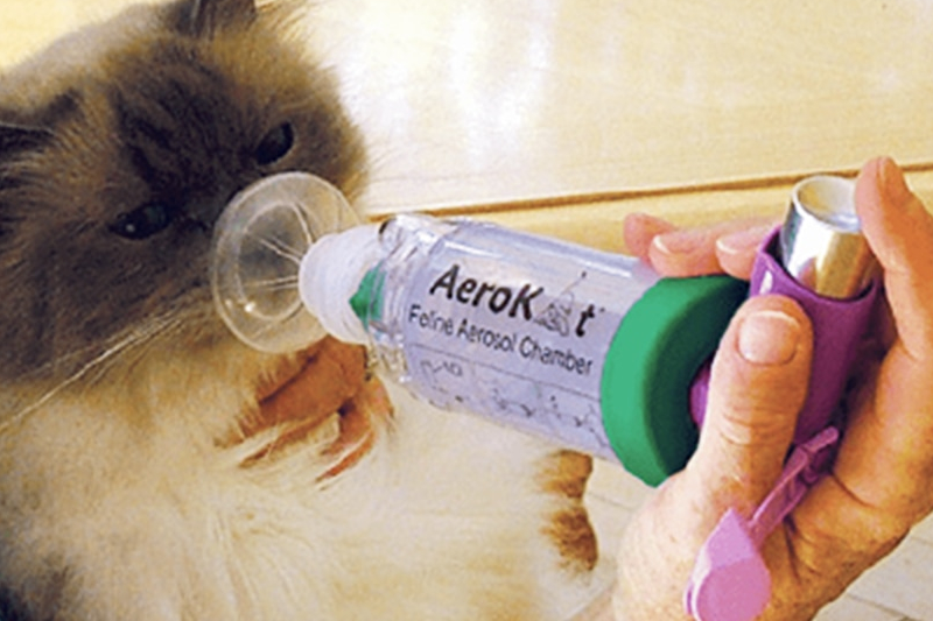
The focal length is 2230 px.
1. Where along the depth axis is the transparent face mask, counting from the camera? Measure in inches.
26.5
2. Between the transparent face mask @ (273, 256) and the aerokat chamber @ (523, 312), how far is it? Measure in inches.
5.4
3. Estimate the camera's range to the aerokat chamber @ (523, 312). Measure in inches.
21.7
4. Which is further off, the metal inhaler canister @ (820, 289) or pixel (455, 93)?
pixel (455, 93)
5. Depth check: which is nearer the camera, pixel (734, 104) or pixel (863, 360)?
pixel (863, 360)
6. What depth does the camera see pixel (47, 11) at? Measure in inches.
30.0
